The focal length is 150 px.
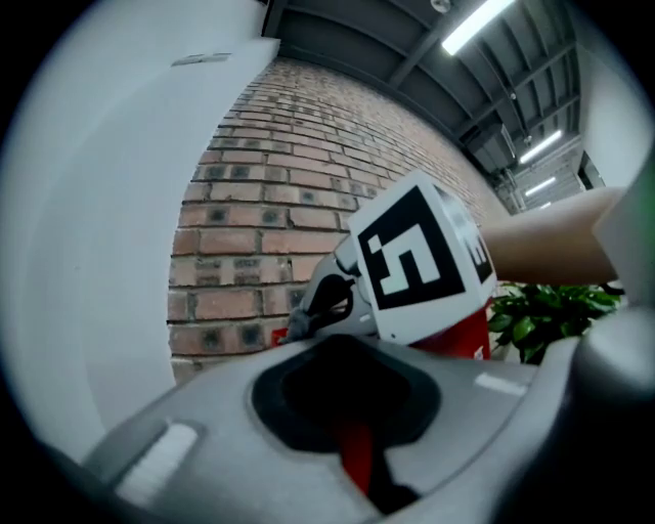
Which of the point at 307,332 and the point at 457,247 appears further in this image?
the point at 307,332

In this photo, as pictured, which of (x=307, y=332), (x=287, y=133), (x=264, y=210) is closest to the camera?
(x=307, y=332)

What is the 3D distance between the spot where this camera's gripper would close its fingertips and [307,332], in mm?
79

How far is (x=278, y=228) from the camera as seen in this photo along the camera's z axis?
313 mm

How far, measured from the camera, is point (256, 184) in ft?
1.043

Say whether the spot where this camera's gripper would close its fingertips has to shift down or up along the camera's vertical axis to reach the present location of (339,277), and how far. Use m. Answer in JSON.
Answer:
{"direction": "up", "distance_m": 0.036}

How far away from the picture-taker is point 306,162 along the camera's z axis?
0.393 metres

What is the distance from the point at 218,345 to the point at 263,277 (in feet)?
0.485

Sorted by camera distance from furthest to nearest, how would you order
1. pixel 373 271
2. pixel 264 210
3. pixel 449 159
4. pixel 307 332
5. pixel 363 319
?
pixel 449 159, pixel 264 210, pixel 307 332, pixel 363 319, pixel 373 271

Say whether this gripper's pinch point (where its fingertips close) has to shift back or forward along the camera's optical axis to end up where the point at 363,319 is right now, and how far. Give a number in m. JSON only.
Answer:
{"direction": "forward", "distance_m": 0.024}

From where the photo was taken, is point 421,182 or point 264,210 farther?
point 264,210

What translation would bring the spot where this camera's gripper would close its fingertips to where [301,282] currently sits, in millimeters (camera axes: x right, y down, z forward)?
(-71, -10, 192)

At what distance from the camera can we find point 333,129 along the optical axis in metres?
0.497

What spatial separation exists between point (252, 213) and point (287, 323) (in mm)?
237

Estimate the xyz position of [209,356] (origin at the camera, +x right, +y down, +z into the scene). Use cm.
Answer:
(-21.4, 16.5, 20.0)

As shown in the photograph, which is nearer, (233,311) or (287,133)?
(233,311)

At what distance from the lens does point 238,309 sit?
0.801ft

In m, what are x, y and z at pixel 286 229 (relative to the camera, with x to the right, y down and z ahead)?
(-0.100, -0.068, 0.318)

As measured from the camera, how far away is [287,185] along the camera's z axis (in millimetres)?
348

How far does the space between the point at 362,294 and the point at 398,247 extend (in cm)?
6.9

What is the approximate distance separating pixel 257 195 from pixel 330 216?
0.581ft

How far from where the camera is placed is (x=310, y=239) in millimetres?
335

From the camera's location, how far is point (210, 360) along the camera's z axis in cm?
19.8

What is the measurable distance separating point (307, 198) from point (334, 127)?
412mm

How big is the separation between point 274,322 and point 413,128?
1615mm

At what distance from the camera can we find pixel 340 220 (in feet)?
1.246

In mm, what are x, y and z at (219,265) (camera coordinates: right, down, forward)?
(-210, 8, 249)
